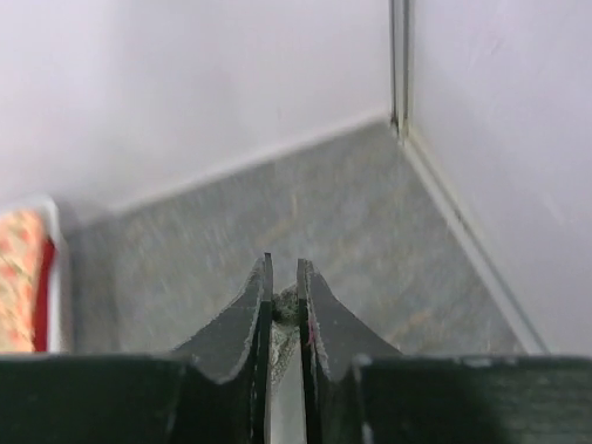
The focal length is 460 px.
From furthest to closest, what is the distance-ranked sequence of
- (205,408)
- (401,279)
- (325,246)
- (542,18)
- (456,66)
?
(325,246), (401,279), (456,66), (542,18), (205,408)

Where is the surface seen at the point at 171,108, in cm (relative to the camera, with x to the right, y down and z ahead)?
(-19.5, -17.9, 71.1)

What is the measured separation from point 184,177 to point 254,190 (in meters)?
0.138

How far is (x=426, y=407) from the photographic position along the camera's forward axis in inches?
1.27

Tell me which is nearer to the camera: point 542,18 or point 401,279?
point 542,18

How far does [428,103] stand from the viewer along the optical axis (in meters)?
0.725

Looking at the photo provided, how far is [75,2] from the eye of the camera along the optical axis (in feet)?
1.804

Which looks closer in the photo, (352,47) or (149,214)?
(352,47)

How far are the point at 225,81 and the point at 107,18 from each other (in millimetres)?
190

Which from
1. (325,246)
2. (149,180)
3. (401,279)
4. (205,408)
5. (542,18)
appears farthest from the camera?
(149,180)

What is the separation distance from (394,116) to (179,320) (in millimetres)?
519

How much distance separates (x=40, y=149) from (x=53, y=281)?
0.691 ft

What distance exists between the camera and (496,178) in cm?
59.7

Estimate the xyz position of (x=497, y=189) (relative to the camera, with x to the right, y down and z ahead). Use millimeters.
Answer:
(266, -44, 604)

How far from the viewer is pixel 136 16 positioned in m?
0.585

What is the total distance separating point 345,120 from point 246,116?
189 mm

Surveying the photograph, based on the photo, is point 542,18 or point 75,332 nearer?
point 542,18

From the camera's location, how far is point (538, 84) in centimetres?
44.0

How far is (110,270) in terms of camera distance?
2.538 ft

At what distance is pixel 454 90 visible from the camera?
62.2cm

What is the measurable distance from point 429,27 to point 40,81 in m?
0.543

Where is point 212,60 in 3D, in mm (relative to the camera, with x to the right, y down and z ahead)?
(-123, -240, 667)

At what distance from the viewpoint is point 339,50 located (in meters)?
0.719
